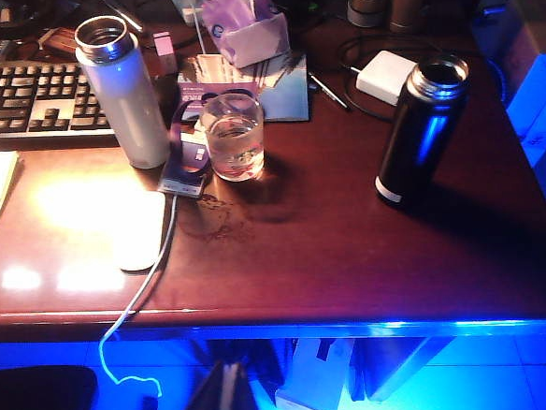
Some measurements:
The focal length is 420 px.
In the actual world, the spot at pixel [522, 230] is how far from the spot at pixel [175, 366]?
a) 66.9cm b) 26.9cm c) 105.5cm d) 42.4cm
c)
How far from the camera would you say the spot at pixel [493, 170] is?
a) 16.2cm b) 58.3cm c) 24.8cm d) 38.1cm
b)
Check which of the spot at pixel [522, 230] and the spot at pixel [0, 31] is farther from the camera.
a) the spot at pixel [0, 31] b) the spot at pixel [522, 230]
a)
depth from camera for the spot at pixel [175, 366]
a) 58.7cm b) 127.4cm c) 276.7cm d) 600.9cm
b)
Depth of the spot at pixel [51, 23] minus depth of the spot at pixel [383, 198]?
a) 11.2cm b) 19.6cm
b)
